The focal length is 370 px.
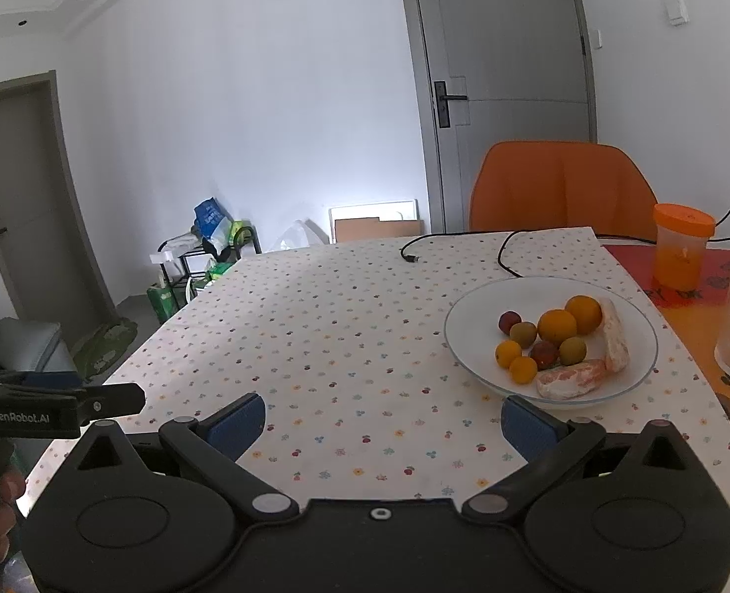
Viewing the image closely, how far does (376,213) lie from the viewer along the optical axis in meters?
1.918

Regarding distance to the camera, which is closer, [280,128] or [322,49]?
[322,49]

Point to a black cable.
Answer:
(468,232)

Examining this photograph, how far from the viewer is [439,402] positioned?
0.306m

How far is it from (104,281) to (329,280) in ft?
8.732

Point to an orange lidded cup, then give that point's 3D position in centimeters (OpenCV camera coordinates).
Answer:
(683, 252), at (43.3, -6.6, 36.4)

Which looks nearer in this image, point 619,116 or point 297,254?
point 297,254

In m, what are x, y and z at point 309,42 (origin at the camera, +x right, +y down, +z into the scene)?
(-0.298, -1.306, 1.563)

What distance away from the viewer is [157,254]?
1992mm

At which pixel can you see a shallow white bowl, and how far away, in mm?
[470,348], 329 mm

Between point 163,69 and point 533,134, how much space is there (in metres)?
2.169

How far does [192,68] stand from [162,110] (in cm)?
33.8

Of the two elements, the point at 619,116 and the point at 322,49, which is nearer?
the point at 619,116

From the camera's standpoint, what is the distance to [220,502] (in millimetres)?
53

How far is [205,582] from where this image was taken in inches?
1.37

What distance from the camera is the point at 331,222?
197.8 cm

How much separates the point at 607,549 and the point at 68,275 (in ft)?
9.922

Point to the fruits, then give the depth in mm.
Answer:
(556, 326), 319 mm

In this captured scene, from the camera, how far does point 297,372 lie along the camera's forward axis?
1.238 feet

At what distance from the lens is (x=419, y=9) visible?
1379 mm

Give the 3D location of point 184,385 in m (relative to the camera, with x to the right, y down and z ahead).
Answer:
(-0.210, 0.101, 0.383)
